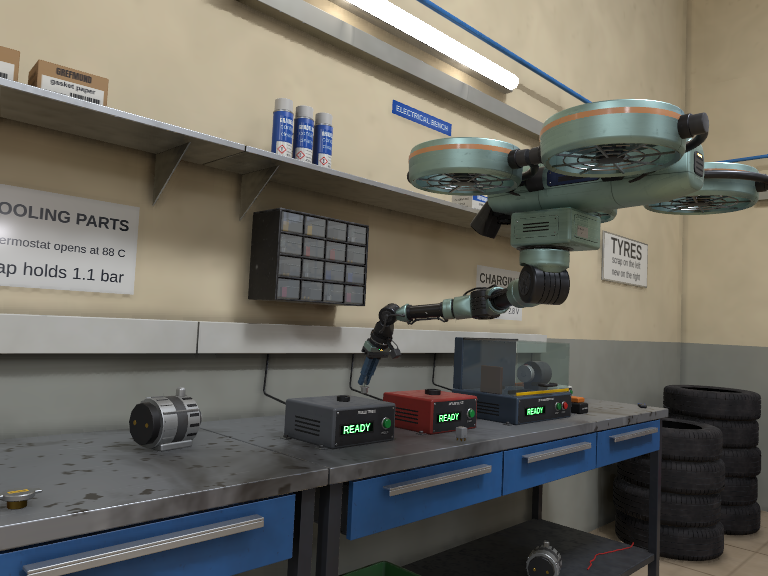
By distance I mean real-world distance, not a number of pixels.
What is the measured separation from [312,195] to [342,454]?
1.065 metres

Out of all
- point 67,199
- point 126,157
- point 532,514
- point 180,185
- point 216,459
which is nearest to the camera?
point 216,459

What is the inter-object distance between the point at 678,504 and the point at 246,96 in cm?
310.2

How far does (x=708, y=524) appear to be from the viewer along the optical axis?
3401 mm

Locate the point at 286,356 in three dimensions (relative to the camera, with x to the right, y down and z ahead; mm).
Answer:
(-350, 246, 2183)

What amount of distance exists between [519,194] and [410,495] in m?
0.828

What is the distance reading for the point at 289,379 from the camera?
7.190ft

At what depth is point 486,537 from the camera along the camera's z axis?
294.8 cm

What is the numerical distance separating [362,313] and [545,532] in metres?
1.565

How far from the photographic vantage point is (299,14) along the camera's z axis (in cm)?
216.4

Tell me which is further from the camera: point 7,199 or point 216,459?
point 7,199

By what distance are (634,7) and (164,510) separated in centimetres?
460.8

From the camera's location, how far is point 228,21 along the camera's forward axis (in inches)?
79.91

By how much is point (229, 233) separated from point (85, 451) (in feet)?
2.723

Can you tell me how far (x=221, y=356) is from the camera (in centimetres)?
199.9

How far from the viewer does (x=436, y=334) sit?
270.0cm

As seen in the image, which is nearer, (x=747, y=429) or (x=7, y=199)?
(x=7, y=199)

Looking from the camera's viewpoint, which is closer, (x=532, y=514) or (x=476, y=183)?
(x=476, y=183)

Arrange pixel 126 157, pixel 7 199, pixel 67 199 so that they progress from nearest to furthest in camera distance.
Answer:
pixel 7 199 < pixel 67 199 < pixel 126 157

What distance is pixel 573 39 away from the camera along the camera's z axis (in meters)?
3.720

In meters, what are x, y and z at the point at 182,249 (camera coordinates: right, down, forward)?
(-0.631, -0.121, 1.907)

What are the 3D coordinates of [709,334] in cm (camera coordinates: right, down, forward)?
(257.3, 36.8, 481.3)

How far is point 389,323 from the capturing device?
6.027ft
